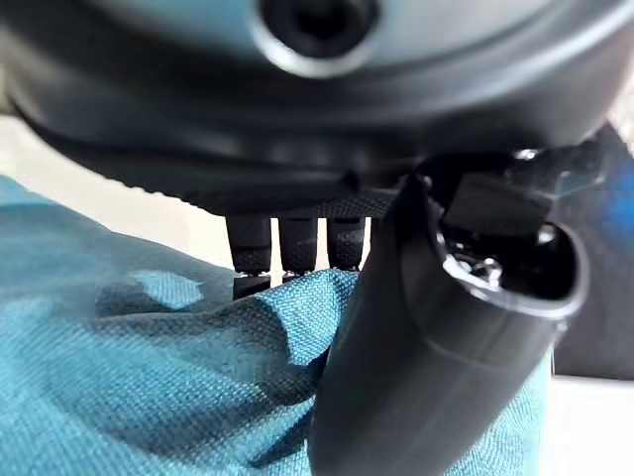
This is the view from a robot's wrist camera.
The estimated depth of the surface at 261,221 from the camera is 10.8 cm.
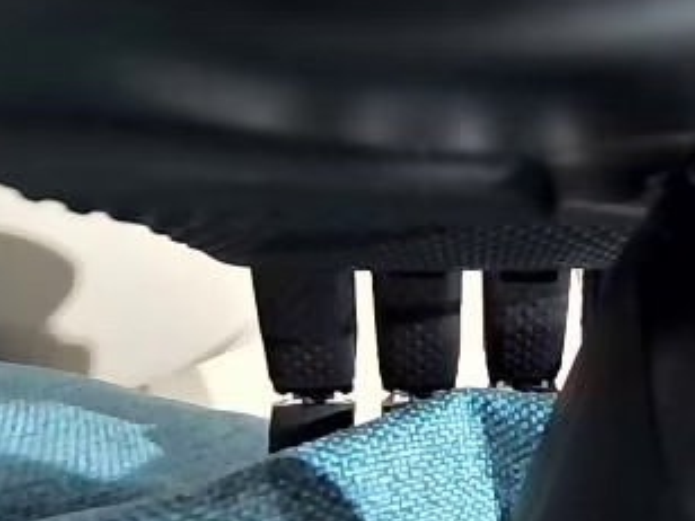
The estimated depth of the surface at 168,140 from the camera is 6.8 cm.
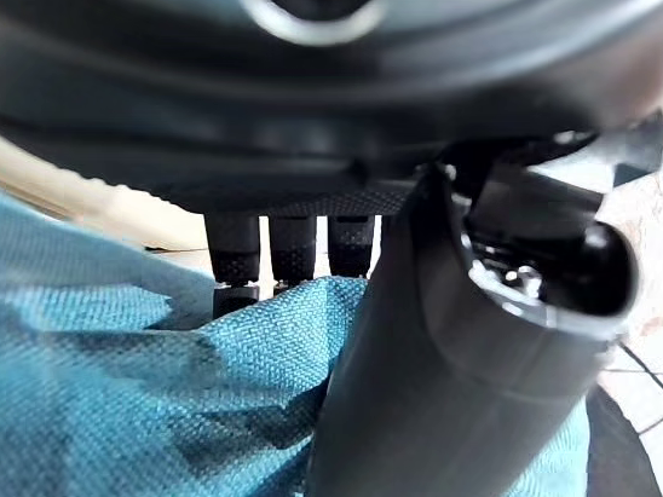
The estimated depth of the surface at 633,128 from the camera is 7.0 cm.
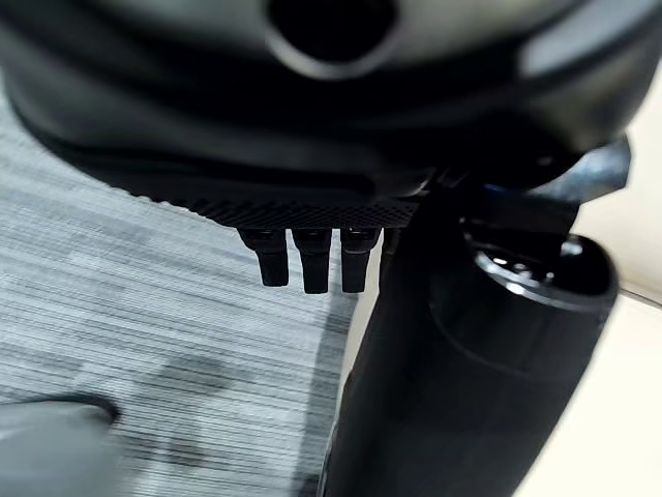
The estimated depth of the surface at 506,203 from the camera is 6.2 cm.
